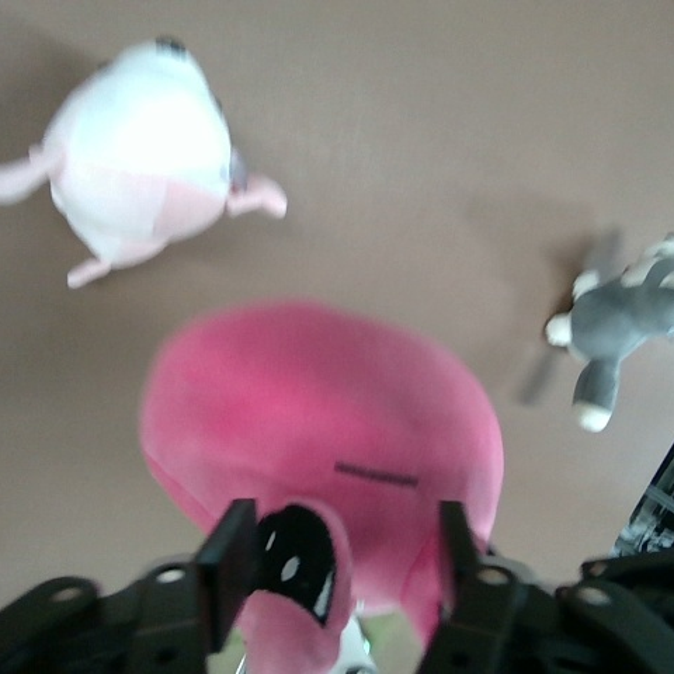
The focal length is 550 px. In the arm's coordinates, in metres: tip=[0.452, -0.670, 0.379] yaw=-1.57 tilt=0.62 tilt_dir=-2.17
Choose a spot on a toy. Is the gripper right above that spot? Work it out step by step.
Toy: at (334, 421)
Going straight down, the gripper lands at: (332, 529)
Error right in the image ≈ 0.012 m
Error up in the image ≈ 0.026 m
Image right, in the arm's axes = (cos(yaw), sin(yaw)) = (cos(-1.57), sin(-1.57)) = (0.001, -1.000)
Image up, in the arm's axes = (-sin(yaw), cos(yaw)) = (1.000, 0.001)
Move = error right * image right + error up * image up = 0.012 * (0.001, -1.000) + 0.026 * (1.000, 0.001) = (0.026, -0.012) m
Target = tip + move = (0.452, -0.670) + (0.026, -0.012) = (0.478, -0.682) m
Length of the move = sqrt(0.026^2 + (-0.012)^2) = 0.029 m
Lined up (within 0.02 m)? 0.029 >= 0.02, so no
